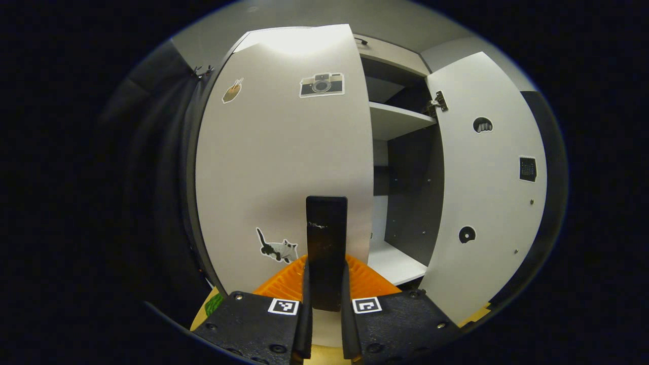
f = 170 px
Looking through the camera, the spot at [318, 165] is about 15.3 cm away.
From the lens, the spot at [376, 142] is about 54.1 cm away.
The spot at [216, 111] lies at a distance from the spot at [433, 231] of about 52.4 cm.
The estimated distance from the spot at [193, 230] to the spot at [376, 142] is 58.6 cm.
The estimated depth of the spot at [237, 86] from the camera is 17.5 cm.
